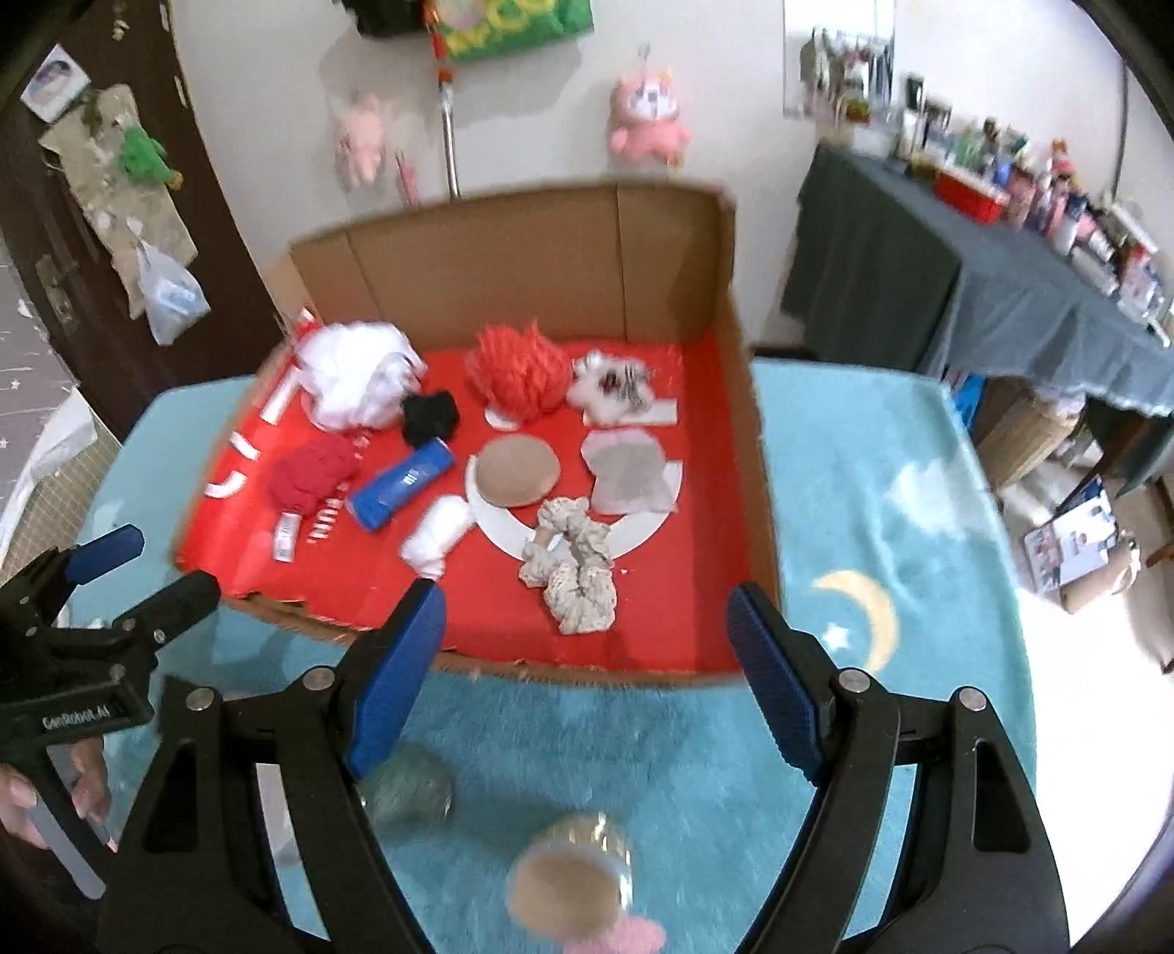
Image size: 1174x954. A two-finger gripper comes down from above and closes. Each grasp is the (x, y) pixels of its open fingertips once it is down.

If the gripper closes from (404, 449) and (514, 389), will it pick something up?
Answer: No

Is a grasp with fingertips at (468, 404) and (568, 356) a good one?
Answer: Yes

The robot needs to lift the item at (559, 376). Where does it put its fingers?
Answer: [[472, 410], [584, 360]]

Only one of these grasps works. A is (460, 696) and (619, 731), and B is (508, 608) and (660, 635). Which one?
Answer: B

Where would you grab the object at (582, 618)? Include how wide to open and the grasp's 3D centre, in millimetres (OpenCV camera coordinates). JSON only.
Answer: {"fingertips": [[596, 503], [599, 658]], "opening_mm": 90, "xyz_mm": [8, 56, 233]}

